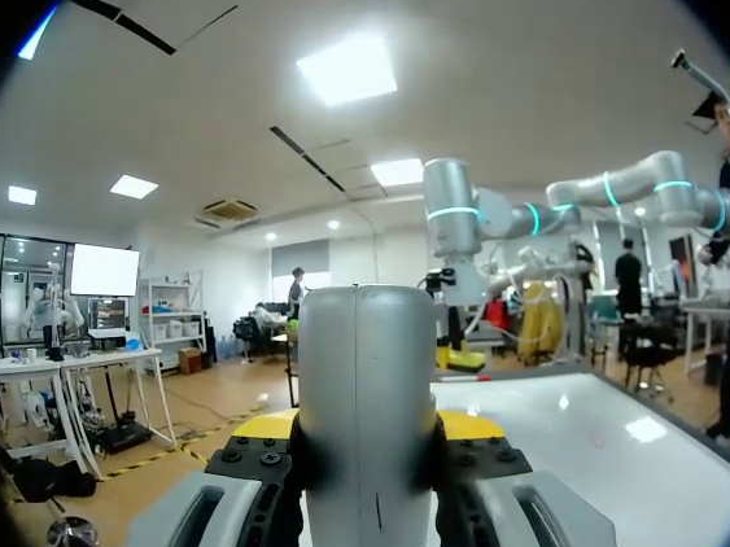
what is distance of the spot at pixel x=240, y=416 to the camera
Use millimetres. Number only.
2089

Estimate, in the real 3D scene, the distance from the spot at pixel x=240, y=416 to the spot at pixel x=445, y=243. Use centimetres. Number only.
247.4

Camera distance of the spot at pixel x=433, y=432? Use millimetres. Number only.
81

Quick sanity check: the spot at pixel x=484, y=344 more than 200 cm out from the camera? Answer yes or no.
No.

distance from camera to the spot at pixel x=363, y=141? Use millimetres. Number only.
2637

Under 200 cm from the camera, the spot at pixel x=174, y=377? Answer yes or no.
No.

